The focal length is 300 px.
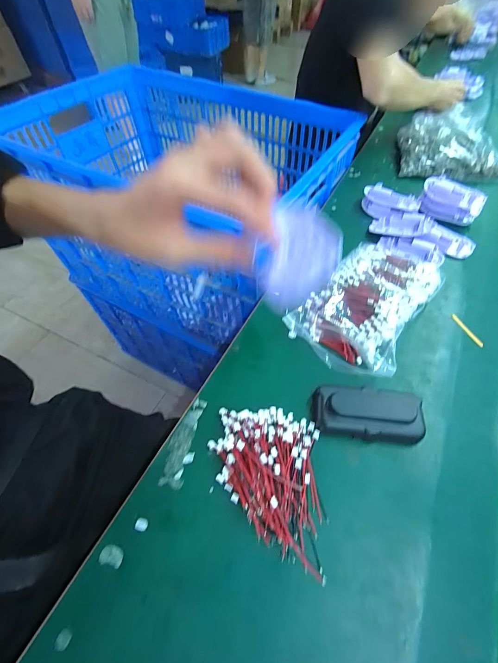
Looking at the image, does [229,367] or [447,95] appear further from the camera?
[447,95]

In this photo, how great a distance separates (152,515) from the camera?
0.27 metres

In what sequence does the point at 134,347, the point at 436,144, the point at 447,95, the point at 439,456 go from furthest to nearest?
the point at 134,347
the point at 447,95
the point at 436,144
the point at 439,456

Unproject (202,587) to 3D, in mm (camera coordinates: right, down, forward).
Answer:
(-36, 203, 240)

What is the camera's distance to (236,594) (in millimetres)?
236

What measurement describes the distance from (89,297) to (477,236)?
38.12 inches

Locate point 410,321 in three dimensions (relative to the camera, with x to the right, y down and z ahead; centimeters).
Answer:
(20.0, -1.2, 35.4)

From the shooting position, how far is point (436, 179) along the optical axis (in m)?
0.48

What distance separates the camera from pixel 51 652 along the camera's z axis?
0.22 m

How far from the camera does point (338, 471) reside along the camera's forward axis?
0.28 meters

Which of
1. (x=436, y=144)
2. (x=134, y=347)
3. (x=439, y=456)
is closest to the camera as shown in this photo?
(x=439, y=456)

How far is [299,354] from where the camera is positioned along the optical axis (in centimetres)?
35.8

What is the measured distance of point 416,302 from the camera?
1.188 feet

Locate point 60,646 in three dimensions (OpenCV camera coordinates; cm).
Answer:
(-13.5, 22.8, 22.5)

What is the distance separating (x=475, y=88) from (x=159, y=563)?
4.151 ft

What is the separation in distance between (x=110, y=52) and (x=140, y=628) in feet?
6.68

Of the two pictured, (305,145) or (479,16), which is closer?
(305,145)

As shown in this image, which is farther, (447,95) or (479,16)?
(479,16)

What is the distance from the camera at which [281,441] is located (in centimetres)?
29.1

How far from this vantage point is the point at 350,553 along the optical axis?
0.24 metres

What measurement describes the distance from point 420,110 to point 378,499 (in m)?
0.79

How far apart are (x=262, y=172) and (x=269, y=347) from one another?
213mm

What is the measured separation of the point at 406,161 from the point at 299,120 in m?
0.26
